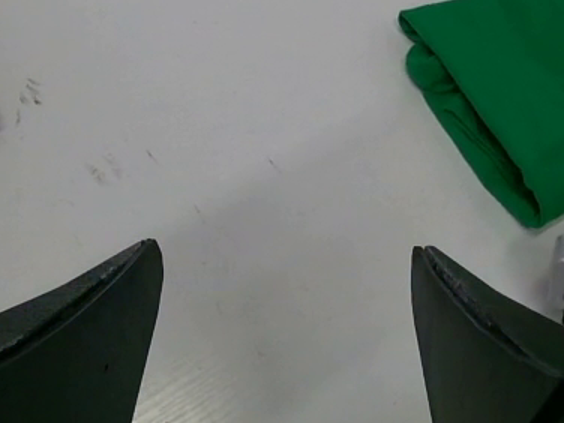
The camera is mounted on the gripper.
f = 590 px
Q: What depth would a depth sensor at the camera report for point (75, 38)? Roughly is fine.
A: About 46 cm
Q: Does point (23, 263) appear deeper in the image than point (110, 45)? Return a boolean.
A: False
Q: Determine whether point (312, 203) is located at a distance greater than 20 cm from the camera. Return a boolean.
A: True
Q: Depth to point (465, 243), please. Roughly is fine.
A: About 41 cm
